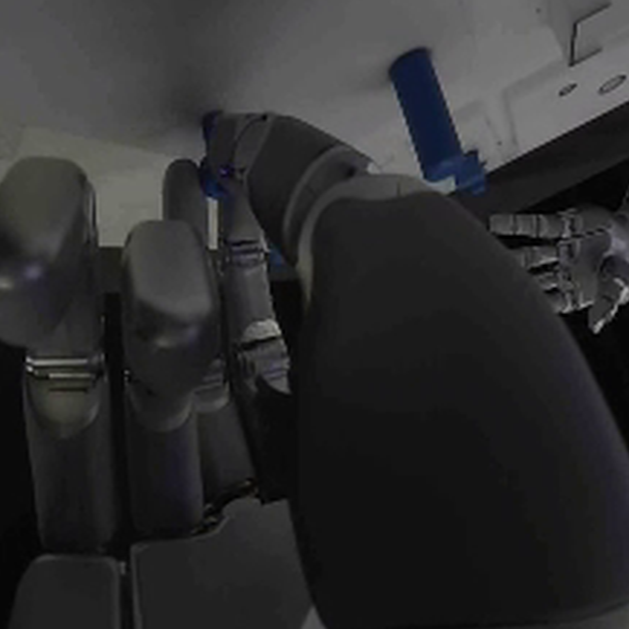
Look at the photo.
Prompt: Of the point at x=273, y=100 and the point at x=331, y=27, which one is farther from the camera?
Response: The point at x=273, y=100

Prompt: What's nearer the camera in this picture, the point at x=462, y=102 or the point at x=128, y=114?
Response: The point at x=128, y=114

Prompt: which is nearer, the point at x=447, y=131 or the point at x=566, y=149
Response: The point at x=447, y=131

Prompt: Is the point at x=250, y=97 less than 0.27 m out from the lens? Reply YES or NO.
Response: YES

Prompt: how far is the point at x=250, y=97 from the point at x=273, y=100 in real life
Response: Around 0.01 m

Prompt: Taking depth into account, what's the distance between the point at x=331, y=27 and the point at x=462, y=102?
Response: Around 0.12 m

